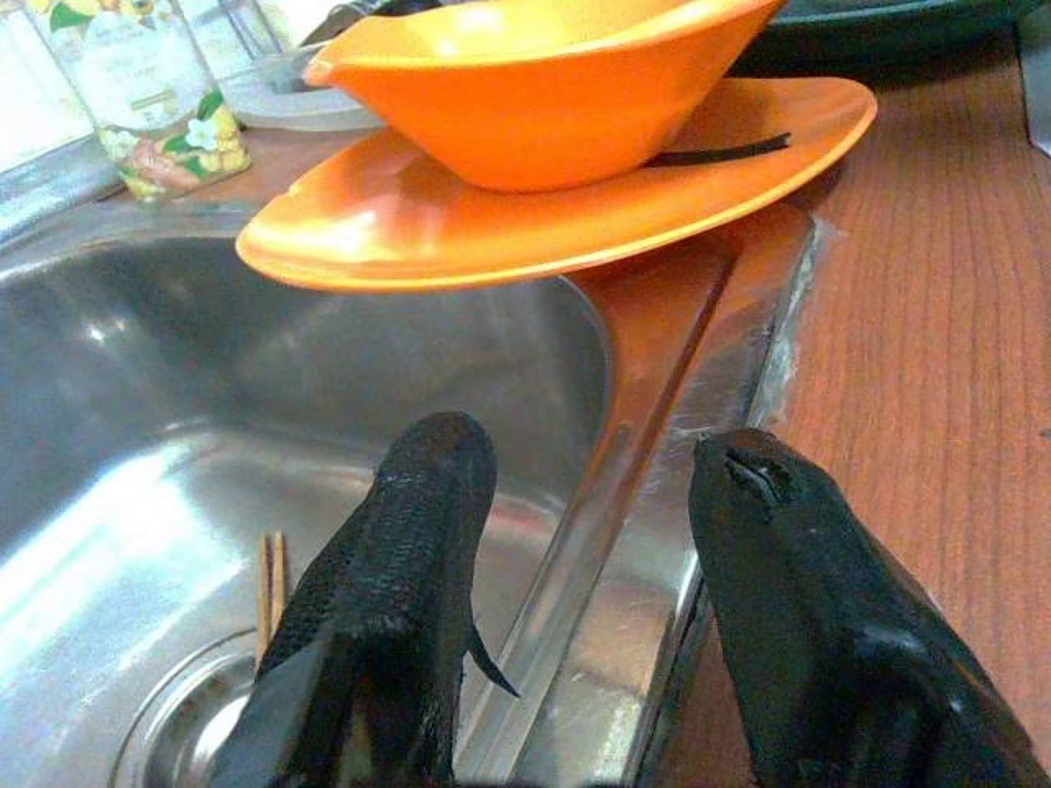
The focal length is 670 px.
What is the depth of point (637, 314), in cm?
19.4
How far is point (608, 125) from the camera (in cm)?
20.8
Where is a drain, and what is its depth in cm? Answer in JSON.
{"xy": [188, 714], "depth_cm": 31.5}
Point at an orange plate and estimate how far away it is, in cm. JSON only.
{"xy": [378, 220], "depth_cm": 25.3}
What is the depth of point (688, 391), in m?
0.163
